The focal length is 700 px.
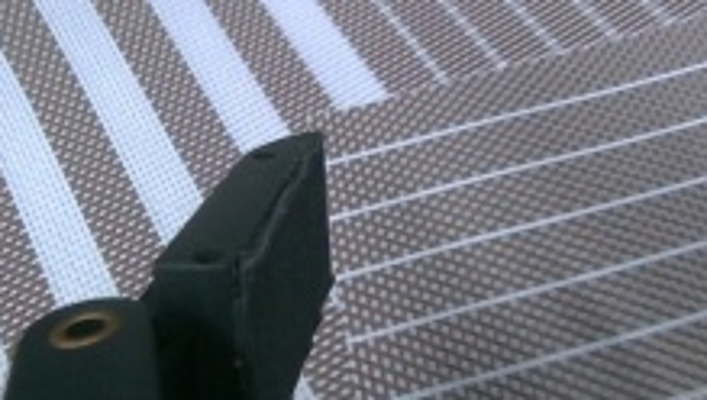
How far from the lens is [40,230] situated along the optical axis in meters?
0.161

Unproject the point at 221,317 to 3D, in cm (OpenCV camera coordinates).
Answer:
(-1.2, 1.1, 7.1)

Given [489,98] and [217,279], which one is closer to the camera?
[217,279]

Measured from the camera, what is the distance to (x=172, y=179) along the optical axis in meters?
0.160

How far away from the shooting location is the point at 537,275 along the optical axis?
0.447 feet

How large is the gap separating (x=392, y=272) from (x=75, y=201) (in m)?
0.071

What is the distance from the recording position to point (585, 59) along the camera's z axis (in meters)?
0.153

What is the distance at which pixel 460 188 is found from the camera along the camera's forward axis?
14.7 cm

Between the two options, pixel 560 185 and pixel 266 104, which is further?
pixel 266 104

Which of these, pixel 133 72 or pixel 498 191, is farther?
pixel 133 72

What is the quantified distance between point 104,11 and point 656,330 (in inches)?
5.73

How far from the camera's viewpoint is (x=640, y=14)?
15.5cm

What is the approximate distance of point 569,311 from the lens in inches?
5.22

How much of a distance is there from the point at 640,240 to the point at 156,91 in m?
0.113

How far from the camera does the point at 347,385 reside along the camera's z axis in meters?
0.136

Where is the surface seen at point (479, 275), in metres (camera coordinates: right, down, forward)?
(0.025, 0.015, 0.139)

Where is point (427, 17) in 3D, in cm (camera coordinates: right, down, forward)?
(1.8, -4.4, 16.5)

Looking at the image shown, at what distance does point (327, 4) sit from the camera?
17.2 cm

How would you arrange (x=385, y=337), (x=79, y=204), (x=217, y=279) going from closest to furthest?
1. (x=217, y=279)
2. (x=385, y=337)
3. (x=79, y=204)

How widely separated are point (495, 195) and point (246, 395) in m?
0.084

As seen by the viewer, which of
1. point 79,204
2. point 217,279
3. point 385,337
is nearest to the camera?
point 217,279
